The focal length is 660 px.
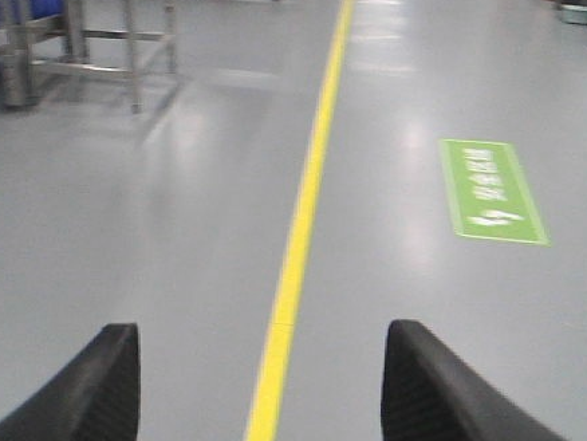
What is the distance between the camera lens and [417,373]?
0.331 ft

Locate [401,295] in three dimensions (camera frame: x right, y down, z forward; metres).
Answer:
(0.296, 0.207, 1.848)

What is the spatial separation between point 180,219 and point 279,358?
0.716 m

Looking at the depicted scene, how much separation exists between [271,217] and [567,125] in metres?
1.555

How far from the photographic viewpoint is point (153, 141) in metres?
2.662

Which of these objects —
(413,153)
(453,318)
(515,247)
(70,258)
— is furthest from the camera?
(413,153)

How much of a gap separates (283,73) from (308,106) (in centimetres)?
48.2

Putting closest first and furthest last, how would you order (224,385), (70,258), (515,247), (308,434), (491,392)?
(491,392) < (308,434) < (224,385) < (70,258) < (515,247)

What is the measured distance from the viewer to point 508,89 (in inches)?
132.05

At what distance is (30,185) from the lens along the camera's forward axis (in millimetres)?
2297

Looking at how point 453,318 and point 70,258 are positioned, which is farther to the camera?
point 70,258

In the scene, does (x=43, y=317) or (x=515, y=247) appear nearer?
(x=43, y=317)

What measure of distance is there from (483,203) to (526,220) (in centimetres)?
15.4

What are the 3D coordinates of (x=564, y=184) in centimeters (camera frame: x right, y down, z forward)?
(98.5, -13.3, 247.7)

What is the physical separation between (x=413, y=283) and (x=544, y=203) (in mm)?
734

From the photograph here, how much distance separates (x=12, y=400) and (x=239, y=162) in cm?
130.2

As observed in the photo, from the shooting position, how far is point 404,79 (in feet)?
11.195

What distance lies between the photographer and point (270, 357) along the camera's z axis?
160.7 centimetres

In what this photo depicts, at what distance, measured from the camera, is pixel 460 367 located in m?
0.102

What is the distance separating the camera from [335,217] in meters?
2.191

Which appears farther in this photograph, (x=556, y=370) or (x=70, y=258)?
(x=70, y=258)

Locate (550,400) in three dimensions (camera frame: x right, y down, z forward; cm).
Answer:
(57.5, 40.4, 154.3)

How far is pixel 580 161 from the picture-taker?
2.653 meters
